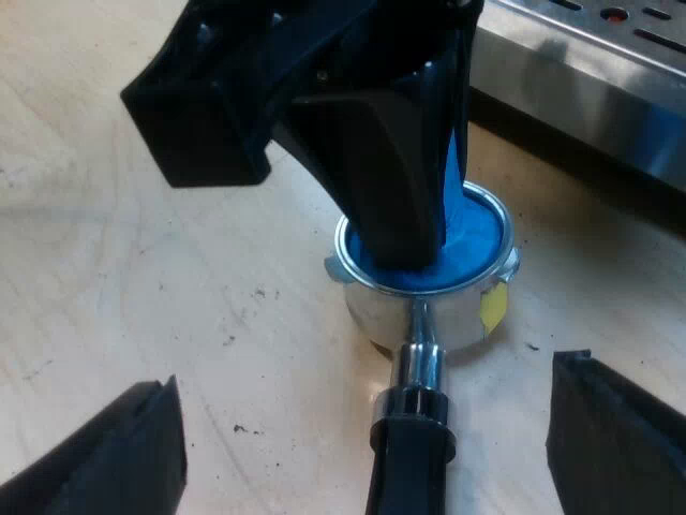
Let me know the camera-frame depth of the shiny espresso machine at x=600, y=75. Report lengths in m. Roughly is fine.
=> 0.24m
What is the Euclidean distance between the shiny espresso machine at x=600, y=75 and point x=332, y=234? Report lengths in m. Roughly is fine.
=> 0.12m
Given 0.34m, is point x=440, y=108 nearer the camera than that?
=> yes
